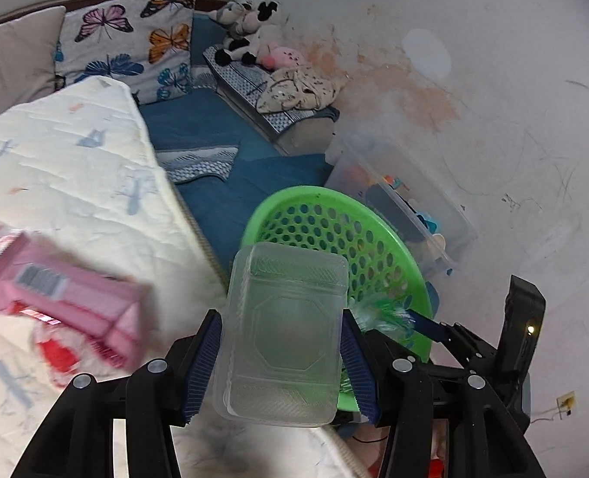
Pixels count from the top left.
**Question:** How far is the point at (175, 79) away from the pink carton near (61, 296)? Roughly is fine.
**Answer:** Approx. 1100 mm

**Question:** What depth does the camera see the point at (321, 415) at? Roughly is fine.
**Answer:** Approx. 113 mm

**Question:** which one is more distant the pink carton near (61, 296) or the point at (388, 58)
**Answer:** The point at (388, 58)

**Question:** How much is the distance from the point at (388, 58) to the point at (274, 112)? Roughly is fine.
**Answer:** Approx. 462 mm

**Question:** For the point at (144, 156) and the point at (175, 79), whose distance to the camera is larger?
**Answer:** The point at (175, 79)

